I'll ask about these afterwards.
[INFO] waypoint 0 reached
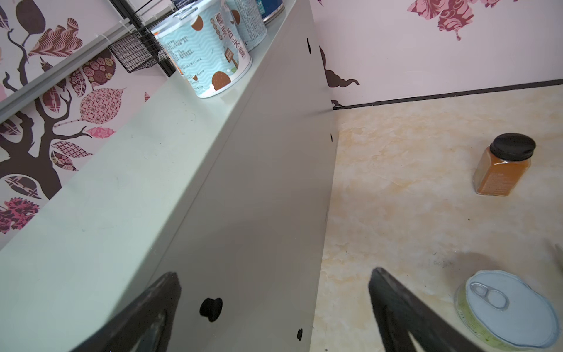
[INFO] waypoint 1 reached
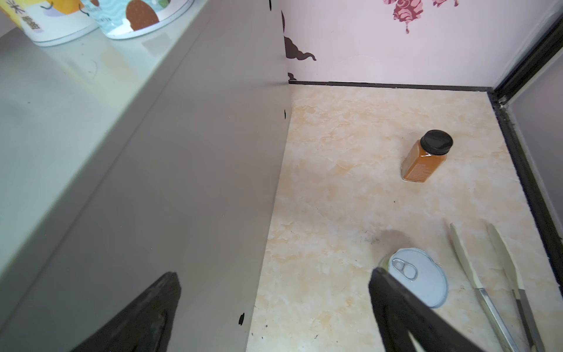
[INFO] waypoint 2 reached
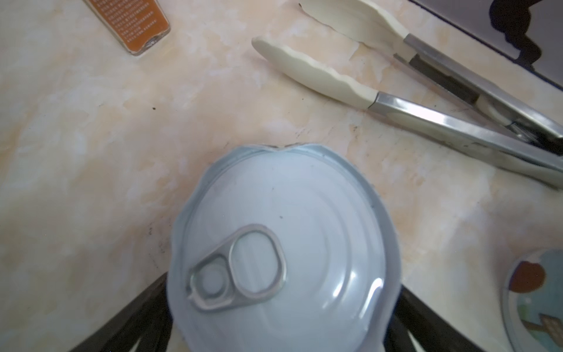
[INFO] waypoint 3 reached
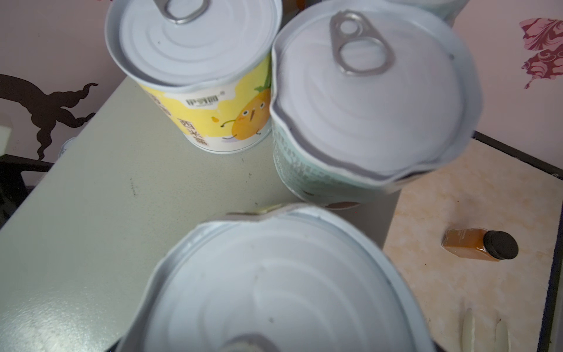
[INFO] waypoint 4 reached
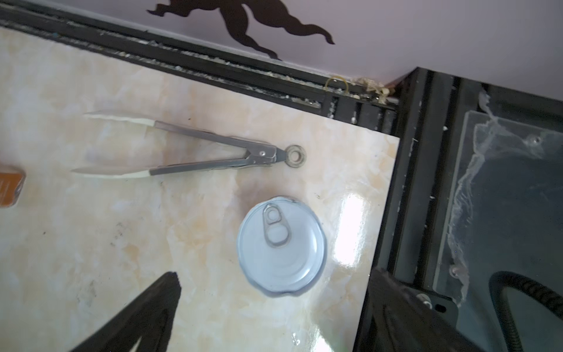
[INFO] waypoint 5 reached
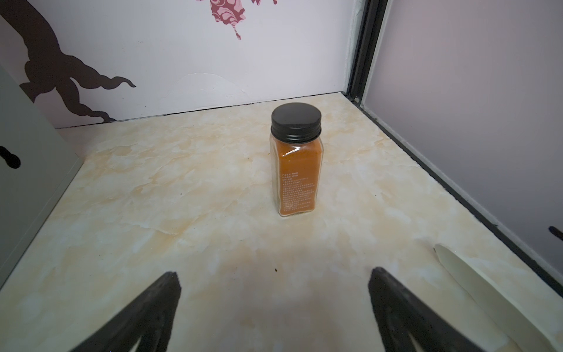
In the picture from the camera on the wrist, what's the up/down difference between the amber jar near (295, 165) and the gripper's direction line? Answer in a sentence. Relative to where the jaws point in the wrist view, the amber jar near (295, 165) is 0.5 in up.
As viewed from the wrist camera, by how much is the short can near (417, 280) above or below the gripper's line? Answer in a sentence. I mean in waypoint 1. Relative to where the jaws point in the wrist view, the short can near (417, 280) is 6.8 in down.
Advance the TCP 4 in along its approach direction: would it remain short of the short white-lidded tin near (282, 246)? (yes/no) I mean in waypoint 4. no
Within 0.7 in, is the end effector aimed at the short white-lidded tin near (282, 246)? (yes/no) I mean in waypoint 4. no
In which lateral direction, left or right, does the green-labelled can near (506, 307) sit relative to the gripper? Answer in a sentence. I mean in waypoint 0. With respect to the fingers, the green-labelled can near (506, 307) is located on the right.
